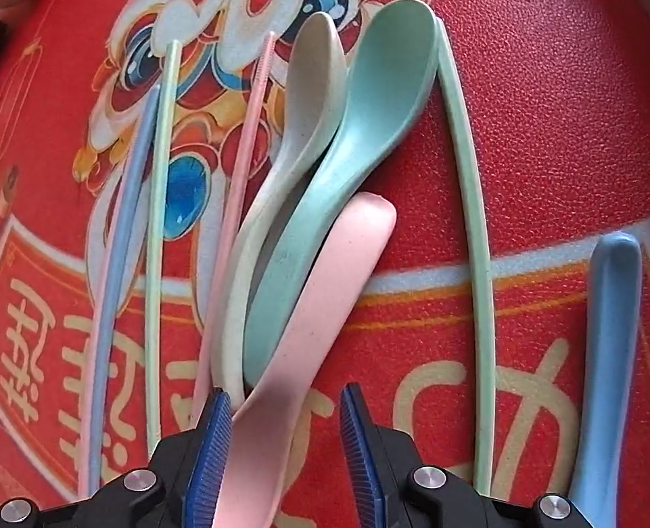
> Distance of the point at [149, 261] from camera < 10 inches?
yes
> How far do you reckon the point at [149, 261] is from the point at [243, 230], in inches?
The distance of the point at [149, 261] from the point at [243, 230] is about 2.3 inches.
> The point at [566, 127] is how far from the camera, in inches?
From where the picture was taken, the point at [566, 127] is about 4.6 inches away.
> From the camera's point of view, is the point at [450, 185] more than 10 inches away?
no
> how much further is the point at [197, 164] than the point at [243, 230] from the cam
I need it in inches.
Subtracting the depth of the point at [243, 230] from that of the point at [197, 164] gives 1.5 inches.
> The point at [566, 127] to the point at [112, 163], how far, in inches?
The Euclidean distance from the point at [566, 127] to the point at [112, 163] measures 8.3 inches.
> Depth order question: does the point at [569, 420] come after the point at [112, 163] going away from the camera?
no
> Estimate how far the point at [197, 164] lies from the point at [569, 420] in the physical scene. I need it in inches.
Straight-line distance, the point at [569, 420] to the point at [197, 164]: 6.8 inches.
